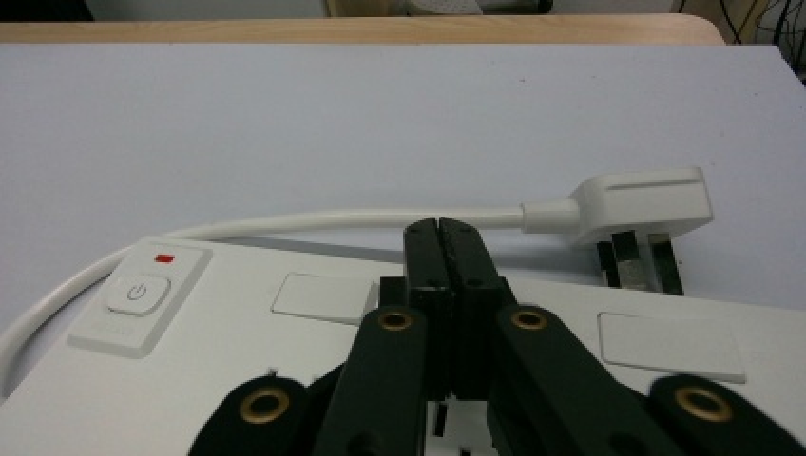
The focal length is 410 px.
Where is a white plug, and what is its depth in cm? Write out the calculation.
Pixel: (652, 202)
Endpoints: (612, 176), (618, 231)
Apparent size = sqrt((618 - 612)^2 + (231 - 176)^2) = 55 px
Real size: about 1.6 cm
Depth = focal length * real size / apparent size = 410 * 1.6 / 55 = 11.9 cm
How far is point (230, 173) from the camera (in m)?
0.204
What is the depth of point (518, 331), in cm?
6.7
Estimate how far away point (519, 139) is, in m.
0.196
